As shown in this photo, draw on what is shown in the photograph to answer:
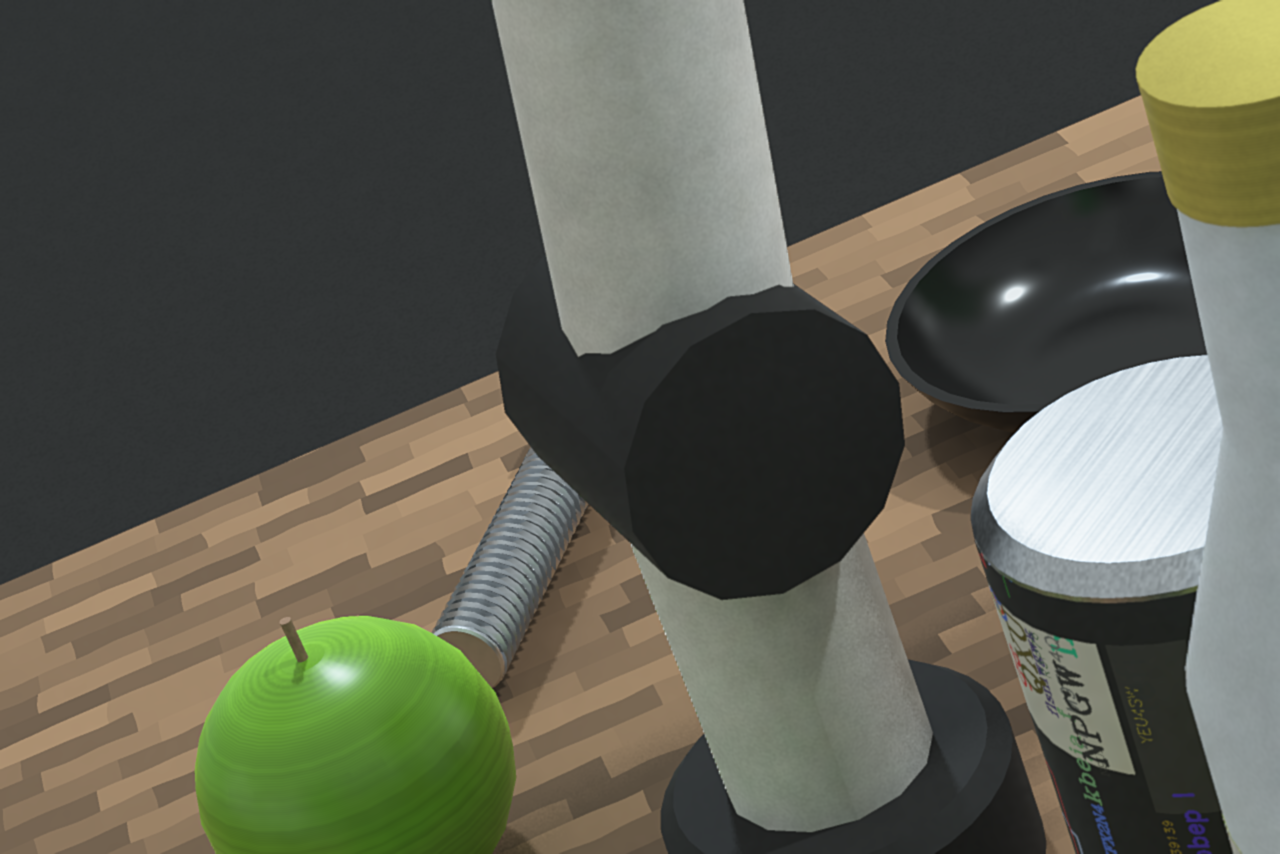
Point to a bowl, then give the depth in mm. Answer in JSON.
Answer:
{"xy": [1048, 302], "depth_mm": 806}

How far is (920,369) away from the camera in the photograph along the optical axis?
2.540ft

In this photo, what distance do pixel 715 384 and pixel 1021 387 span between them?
24.5cm

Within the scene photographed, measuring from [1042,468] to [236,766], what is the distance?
20.8 centimetres

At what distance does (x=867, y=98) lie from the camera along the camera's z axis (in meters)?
2.643

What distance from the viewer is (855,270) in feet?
2.836

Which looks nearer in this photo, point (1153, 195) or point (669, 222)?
point (669, 222)

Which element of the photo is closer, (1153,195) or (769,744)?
(769,744)

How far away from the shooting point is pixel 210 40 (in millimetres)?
3243

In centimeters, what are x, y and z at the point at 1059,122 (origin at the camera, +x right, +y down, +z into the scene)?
(33.0, -24.0, 249.8)

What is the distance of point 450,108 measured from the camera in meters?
2.902

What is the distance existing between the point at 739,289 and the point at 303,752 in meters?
0.157

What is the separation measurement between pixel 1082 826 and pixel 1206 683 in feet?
0.378

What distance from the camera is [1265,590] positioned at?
413 millimetres

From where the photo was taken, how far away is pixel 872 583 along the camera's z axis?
599 millimetres

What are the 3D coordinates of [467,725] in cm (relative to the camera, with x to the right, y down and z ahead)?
(-3.6, 6.2, 66.1)

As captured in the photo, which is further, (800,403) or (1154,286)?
(1154,286)

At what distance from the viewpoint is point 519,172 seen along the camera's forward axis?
273.9 centimetres
